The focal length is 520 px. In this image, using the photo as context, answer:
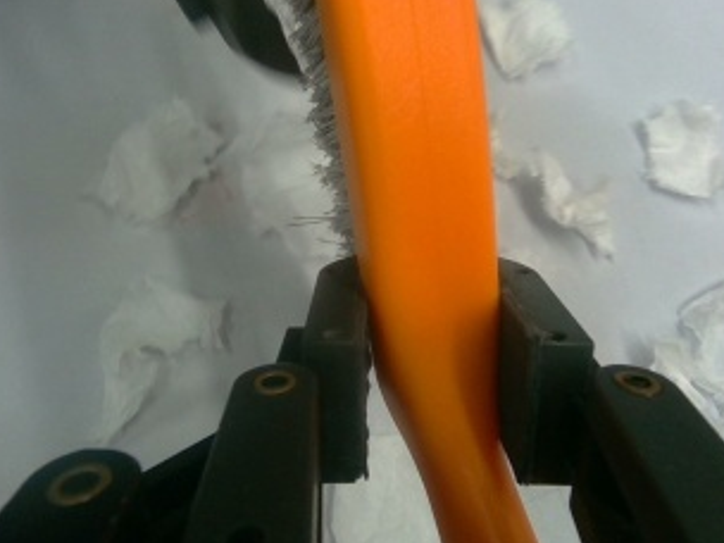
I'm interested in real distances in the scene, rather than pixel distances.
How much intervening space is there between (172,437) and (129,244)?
0.258 feet

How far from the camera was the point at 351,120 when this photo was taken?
0.264 ft

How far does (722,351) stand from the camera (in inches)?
8.57

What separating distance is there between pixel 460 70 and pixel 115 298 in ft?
0.566

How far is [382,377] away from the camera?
0.094 metres

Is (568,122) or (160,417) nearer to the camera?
(160,417)

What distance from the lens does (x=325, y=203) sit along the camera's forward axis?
21.6cm

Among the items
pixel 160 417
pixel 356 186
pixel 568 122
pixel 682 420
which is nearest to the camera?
pixel 682 420

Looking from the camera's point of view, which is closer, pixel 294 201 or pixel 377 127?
pixel 377 127

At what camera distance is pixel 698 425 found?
2.40 inches

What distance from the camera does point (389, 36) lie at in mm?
76

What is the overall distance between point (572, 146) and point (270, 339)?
0.171 m

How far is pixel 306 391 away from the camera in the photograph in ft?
0.228

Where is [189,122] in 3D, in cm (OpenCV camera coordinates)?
(-7.7, -6.7, 23.3)

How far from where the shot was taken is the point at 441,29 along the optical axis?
0.248 feet

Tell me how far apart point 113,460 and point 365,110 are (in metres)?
0.058

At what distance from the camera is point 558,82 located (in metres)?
0.263

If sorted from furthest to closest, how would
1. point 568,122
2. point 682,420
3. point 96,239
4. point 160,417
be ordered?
point 568,122
point 96,239
point 160,417
point 682,420

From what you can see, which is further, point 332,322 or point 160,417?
point 160,417

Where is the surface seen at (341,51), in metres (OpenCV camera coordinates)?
(-0.003, -0.033, 0.078)

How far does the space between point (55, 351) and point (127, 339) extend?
1.01 inches

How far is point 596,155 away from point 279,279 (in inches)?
6.46

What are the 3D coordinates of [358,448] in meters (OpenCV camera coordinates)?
(0.000, 0.027, 0.078)
